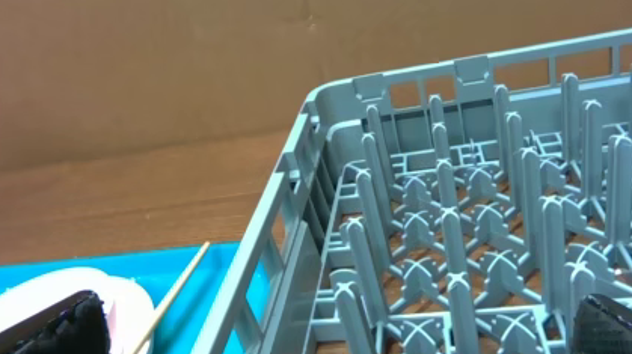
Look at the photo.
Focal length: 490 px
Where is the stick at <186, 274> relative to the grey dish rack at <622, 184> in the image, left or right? left
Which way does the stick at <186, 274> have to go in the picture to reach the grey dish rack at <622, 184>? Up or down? up
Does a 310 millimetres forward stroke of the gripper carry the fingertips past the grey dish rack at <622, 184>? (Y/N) Y
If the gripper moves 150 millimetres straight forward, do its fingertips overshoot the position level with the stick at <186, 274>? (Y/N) N
